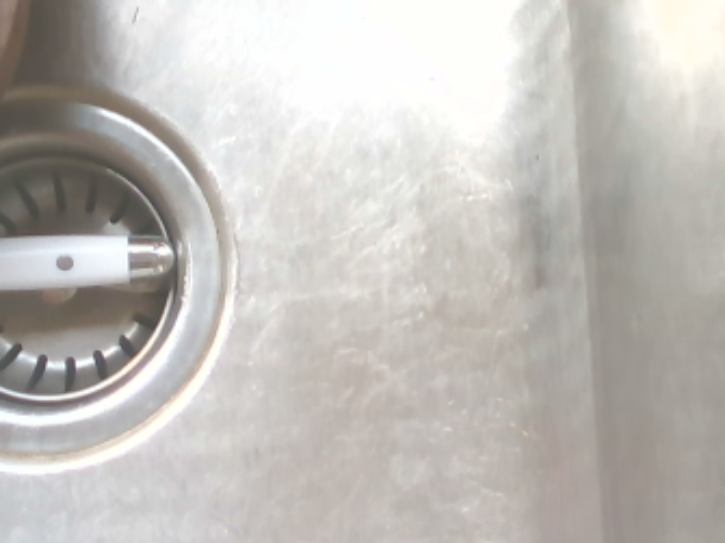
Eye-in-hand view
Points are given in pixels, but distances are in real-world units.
Please compute the straight-line distance between pixel 550,451 and pixel 219,444. A rough figure will do.

The distance is about 10 cm.

How far apart are pixel 319,215 and pixel 453,325 in real space, point to point? A rough figure will do.

Around 6 cm.

Pixel 533,35 is how far from the camera? A rough figure will do.

42 cm, roughly.

the depth at pixel 529,511? A rough figure will do.

41 cm or so.

Please tell me the depth of pixel 319,215 as seen from the camera. A rough figure will do.

Pixel 319,215 sits about 42 cm away.

Pixel 453,325 — depth? A rough figure will do.

About 41 cm from the camera.

Give the depth of pixel 35,165 relative to the camera. A rough figure will do.

The depth is 42 cm.

Pixel 550,451 is how far from the camera? A rough figure will do.

Maybe 41 cm.

